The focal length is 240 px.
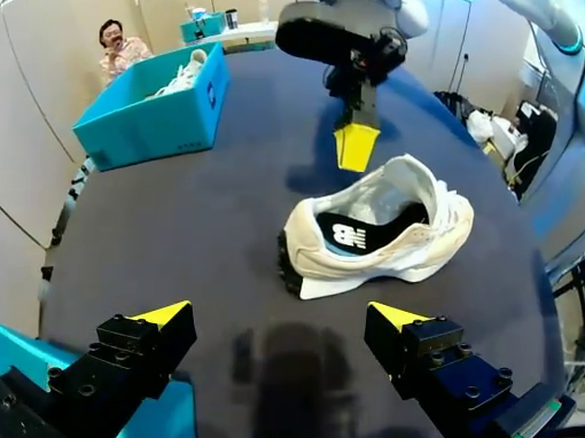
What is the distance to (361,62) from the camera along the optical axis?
16.9cm

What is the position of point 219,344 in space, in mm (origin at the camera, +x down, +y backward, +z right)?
(151, -254, -85)

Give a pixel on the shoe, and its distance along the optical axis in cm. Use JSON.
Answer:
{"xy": [380, 237], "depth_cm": 28.1}

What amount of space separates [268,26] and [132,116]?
159.7 centimetres

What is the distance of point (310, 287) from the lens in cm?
27.3

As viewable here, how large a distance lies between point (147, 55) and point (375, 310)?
2.119m

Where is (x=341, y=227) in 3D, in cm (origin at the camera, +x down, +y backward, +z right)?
(0.9, -25.5, 5.2)

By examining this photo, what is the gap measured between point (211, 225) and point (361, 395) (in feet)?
1.014

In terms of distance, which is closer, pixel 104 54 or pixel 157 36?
pixel 104 54

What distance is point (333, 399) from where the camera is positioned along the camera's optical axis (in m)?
0.216

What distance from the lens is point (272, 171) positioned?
1.342ft

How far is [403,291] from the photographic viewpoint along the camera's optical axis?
28.7 cm

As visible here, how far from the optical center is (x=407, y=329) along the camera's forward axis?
0.228 ft

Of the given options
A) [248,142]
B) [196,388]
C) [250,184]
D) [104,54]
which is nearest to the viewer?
[196,388]

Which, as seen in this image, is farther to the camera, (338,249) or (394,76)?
(394,76)

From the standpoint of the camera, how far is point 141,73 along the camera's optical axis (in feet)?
1.824

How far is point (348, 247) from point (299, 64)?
721 mm

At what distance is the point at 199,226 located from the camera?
1.144ft
